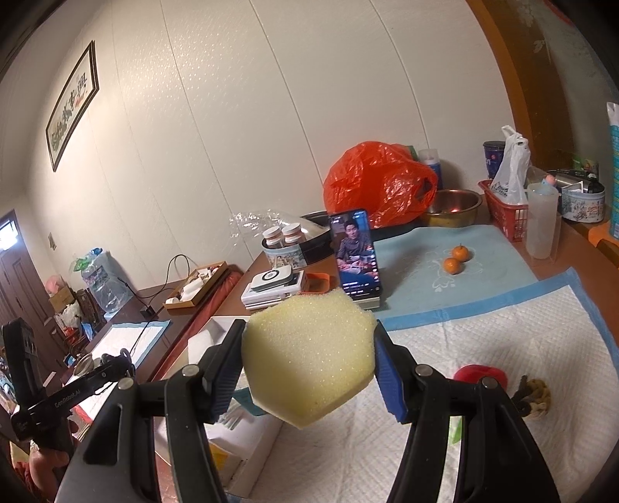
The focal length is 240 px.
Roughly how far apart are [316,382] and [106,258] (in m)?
1.841

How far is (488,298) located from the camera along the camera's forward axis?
0.315 metres

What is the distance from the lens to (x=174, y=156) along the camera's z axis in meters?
0.843

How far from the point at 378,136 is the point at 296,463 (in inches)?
32.85

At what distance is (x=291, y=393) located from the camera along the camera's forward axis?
9.2 cm

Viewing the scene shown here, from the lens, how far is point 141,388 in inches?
2.42

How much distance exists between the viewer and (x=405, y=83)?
0.559 meters

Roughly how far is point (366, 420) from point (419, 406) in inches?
9.06

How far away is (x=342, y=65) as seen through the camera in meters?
0.572

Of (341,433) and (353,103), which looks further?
(353,103)

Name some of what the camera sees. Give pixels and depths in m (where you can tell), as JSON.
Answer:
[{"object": "metal bowl", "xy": [453, 207]}, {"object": "tray", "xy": [217, 329], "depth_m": 0.491}, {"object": "pale yellow foam sponge", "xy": [310, 352], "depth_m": 0.099}]

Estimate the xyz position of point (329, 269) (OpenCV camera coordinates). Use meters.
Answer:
(0.053, 0.020, 0.586)

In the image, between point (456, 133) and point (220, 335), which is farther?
point (456, 133)

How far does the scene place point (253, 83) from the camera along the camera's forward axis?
2.135ft

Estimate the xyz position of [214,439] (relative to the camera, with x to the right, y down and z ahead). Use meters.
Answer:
(-0.136, 0.259, 0.256)

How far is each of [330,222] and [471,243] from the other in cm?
34.0

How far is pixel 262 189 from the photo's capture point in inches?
33.59
